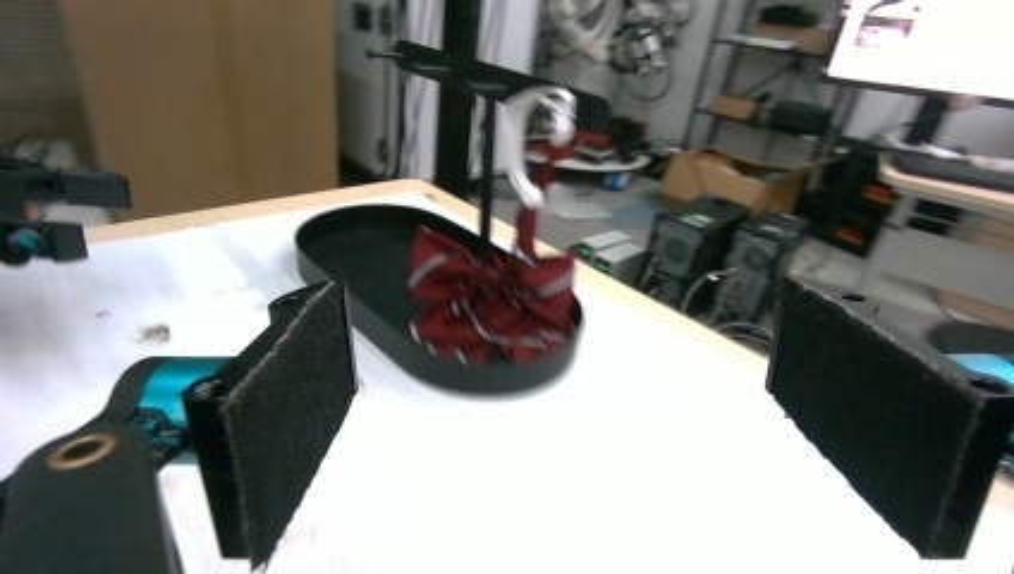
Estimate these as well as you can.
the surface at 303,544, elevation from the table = 0 millimeters.
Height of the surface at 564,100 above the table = 186 millimeters.
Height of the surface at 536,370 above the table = 21 millimeters.
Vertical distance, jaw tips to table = 176 millimeters.
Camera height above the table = 232 millimeters.
